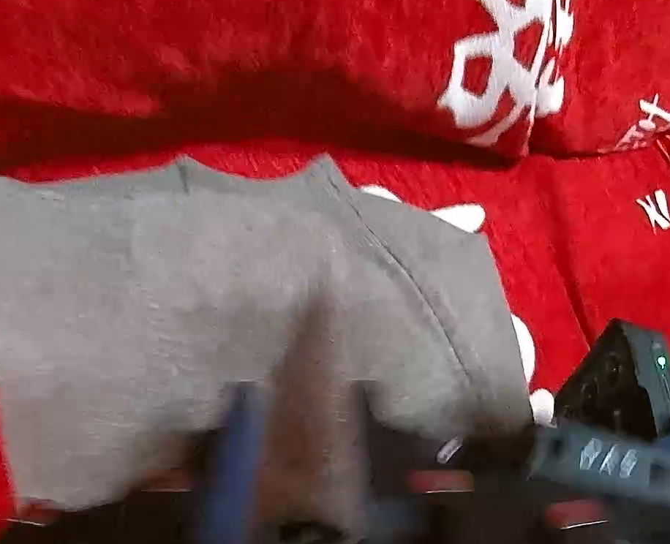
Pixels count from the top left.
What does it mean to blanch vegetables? Boil briefly, then cool quickly
Tell me if point 349,198 is nearer to the camera than 40 cm. Reply YES or NO. YES
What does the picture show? A gripper's view of a grey piece of clothing lying on plush red fabric.
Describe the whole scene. A grey garment lies spread out on a plush red cover with white designs, with more red fabric behind it. Blurry dark gripper parts reach in from the bottom edge. A black device with a small green light is at the right.
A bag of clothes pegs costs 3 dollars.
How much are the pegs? 3 dollars
Camera distance of point 529,240 (centimeters)? 33.0 cm
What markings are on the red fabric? The red fabric has white designs on it.
